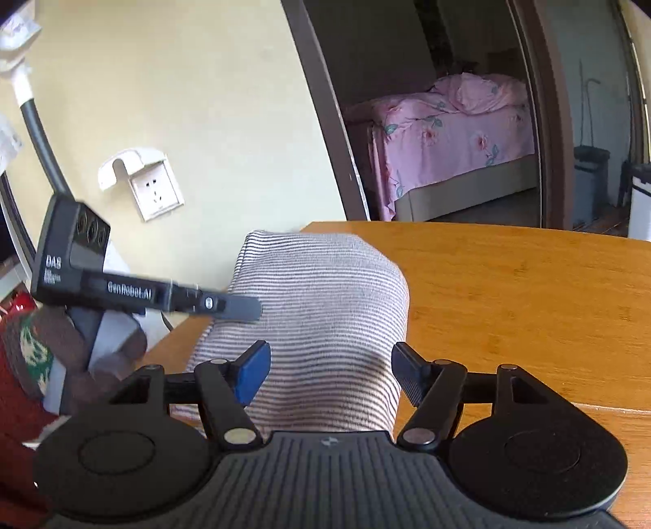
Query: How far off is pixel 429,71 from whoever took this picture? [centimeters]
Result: Close to 267.2 cm.
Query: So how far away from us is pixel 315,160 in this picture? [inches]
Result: The camera is 22.0 in from pixel 315,160.
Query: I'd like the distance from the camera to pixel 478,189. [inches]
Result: About 56.0 in from the camera.
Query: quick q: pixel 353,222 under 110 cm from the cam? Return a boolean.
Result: True
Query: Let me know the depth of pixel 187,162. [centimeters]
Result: Its depth is about 51.0 cm.
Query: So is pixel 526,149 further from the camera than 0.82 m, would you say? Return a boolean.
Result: True
